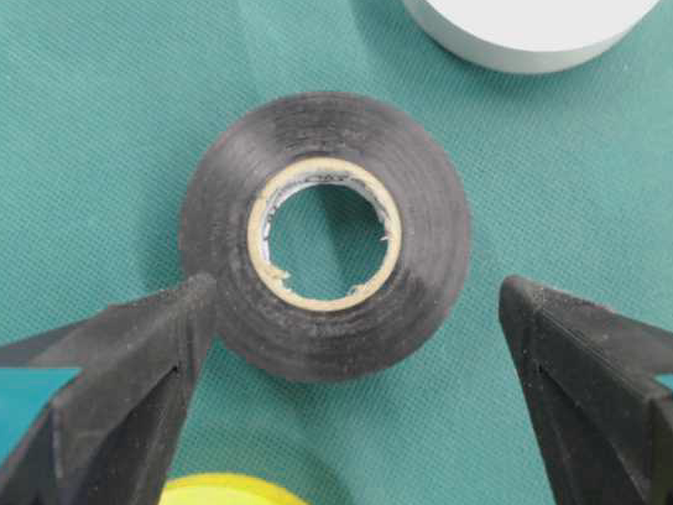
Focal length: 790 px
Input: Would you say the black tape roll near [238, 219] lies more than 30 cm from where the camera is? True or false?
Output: false
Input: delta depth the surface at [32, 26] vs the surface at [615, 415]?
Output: Relative to the camera, the surface at [32, 26] is deeper than the surface at [615, 415] by 11.6 cm.
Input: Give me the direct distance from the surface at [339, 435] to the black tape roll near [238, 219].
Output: The actual distance between the surface at [339, 435] and the black tape roll near [238, 219] is close to 6.1 cm.
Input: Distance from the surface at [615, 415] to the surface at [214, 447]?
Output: The Euclidean distance from the surface at [214, 447] to the surface at [615, 415] measures 12.6 cm.
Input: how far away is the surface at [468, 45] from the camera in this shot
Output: The scene depth at the surface at [468, 45] is 20.1 cm.
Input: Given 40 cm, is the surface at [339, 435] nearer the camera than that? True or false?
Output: true
